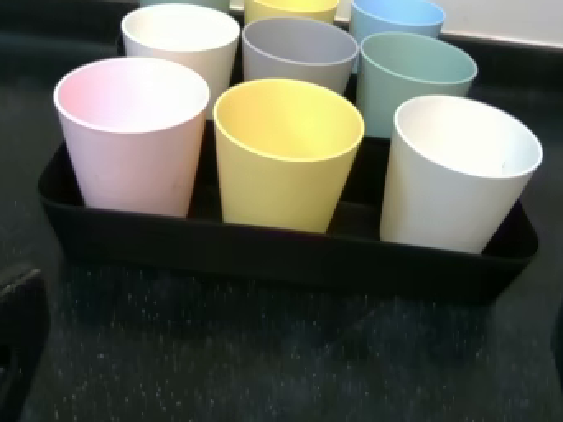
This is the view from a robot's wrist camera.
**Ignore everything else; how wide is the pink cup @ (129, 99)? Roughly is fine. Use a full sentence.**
A grasp on the pink cup @ (129, 99) requires a jaw opening of about 3 inches.

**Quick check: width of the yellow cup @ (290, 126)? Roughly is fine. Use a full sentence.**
The yellow cup @ (290, 126) is roughly 3 inches across.

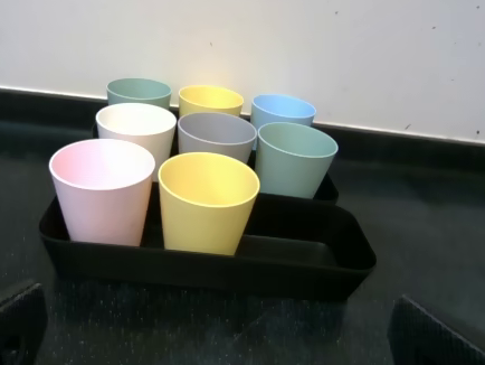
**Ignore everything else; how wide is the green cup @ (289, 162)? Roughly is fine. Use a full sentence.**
A grasp on the green cup @ (289, 162) requires a jaw opening of about 3 inches.

